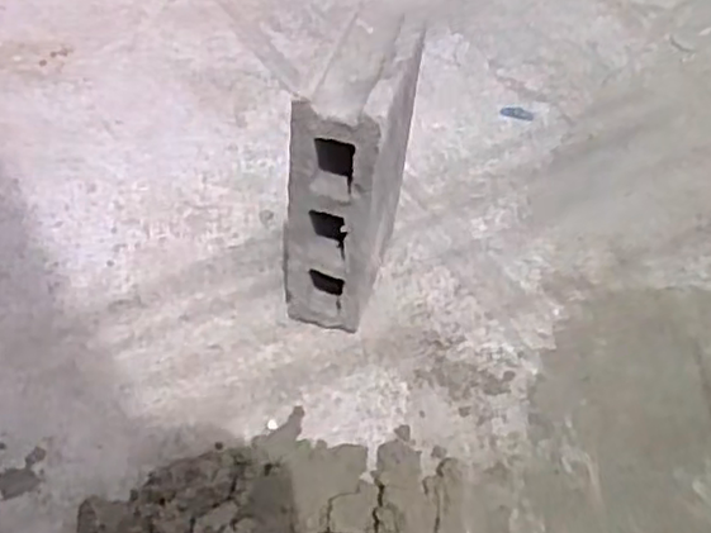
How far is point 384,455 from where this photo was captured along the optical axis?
1053mm

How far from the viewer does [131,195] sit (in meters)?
1.288

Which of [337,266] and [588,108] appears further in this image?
[588,108]

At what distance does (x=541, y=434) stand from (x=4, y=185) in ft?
2.820

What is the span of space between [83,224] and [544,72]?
825mm

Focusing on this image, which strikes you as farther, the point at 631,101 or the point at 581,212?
the point at 631,101

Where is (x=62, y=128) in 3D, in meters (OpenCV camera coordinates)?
(-0.485, -0.229, 1.382)

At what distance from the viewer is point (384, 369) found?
3.728 ft

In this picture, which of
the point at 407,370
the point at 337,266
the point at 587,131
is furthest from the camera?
the point at 587,131

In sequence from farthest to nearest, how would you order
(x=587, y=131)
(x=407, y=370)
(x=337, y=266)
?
(x=587, y=131) → (x=407, y=370) → (x=337, y=266)

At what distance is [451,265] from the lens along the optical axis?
4.096 ft

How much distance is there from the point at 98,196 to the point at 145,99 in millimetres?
216

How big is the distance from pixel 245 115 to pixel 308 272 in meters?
0.416

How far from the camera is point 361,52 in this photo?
0.888m

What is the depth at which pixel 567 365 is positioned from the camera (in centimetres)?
115.8

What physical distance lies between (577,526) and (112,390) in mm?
593

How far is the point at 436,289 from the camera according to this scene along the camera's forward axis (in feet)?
4.000

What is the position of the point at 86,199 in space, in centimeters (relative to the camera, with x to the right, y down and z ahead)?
(-41.1, -10.3, 128.1)

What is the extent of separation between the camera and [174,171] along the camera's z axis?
4.328 feet

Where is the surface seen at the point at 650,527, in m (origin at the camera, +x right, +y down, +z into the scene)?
(0.348, 0.309, 1.034)

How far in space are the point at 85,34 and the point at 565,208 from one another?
35.80 inches

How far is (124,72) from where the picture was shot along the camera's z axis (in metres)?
1.458

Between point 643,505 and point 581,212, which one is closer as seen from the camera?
point 643,505
